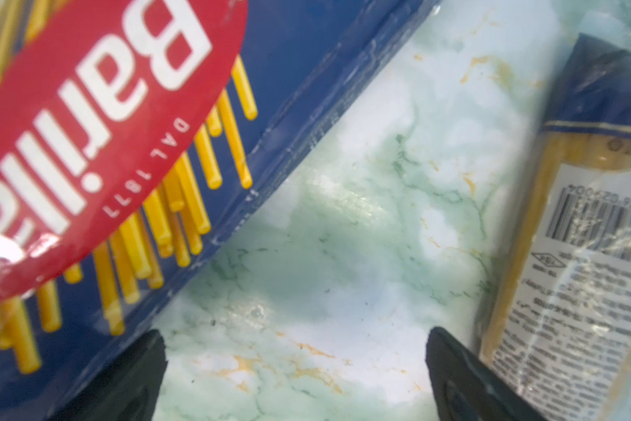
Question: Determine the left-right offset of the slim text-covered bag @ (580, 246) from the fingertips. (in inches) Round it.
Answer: Approximately 4 in right.

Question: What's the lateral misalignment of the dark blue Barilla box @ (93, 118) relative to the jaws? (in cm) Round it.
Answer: Something like 4 cm left.

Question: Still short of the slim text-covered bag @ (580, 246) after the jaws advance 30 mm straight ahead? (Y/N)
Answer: N

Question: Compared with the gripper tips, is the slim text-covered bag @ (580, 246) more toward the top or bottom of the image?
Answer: The slim text-covered bag @ (580, 246) is closer to the top edge than the gripper tips.

